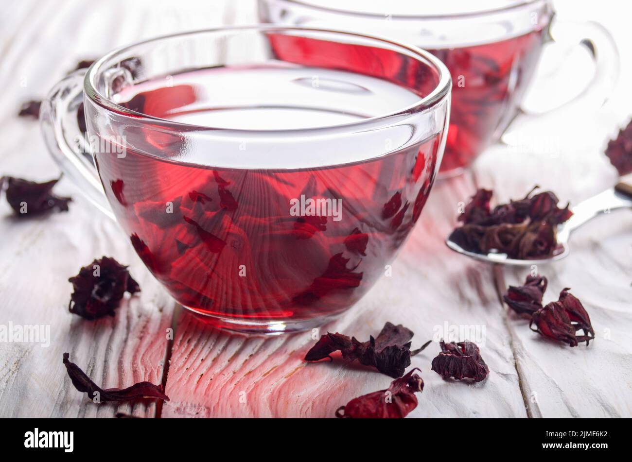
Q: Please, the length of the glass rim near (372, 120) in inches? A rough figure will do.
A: 4 in
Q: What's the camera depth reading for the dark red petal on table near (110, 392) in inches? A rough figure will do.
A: 12 in
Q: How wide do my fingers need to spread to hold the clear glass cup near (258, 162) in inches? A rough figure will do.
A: 4 in
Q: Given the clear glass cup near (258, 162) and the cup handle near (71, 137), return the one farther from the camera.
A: the cup handle
